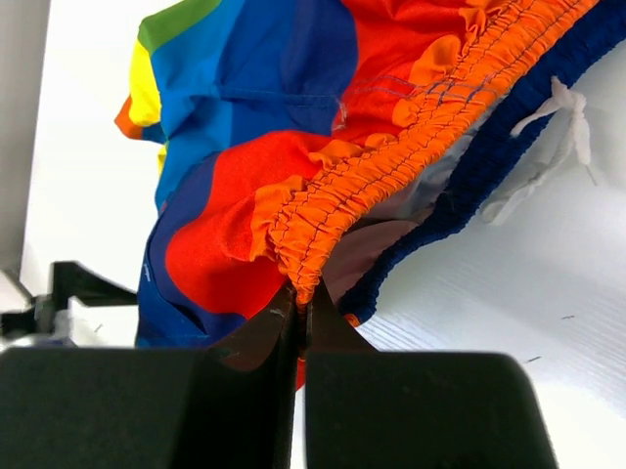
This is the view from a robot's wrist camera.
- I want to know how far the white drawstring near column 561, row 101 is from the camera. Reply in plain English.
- The camera is separated from the white drawstring near column 561, row 101 by 204 millimetres.
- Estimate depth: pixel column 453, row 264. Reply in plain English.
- The distance between the lens and pixel column 453, row 264 is 283 millimetres.
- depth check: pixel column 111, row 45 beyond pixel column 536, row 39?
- Yes.
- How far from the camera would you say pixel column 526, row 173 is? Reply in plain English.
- In this image, the depth of pixel column 526, row 173 is roughly 247 millimetres.
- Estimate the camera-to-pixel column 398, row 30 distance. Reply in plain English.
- Seen from the camera, pixel column 398, row 30 lies at a depth of 205 millimetres.
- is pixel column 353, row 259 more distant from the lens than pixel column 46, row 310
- No.
